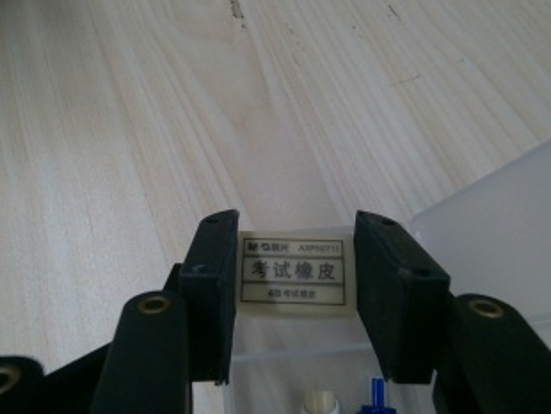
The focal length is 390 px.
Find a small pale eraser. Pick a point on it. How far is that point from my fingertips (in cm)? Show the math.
Where the fingertips would meet: pixel (287, 235), depth ~ 11.2 cm
Small pale eraser: pixel (295, 267), depth ~ 9.7 cm
Forward = object depth - fingertip depth = 9.7 - 11.2 = -1.5 cm
Right of the fingertips ~ 0.1 cm
Down from the fingertips ~ 0.7 cm
Straight-line distance = sqrt(forward**2 + right**2 + down**2) = sqrt((-1.5)**2 + 0.1**2 + 0.7**2) = 1.7 cm
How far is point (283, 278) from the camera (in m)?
0.096
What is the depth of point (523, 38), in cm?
21.1
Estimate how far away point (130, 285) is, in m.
0.154
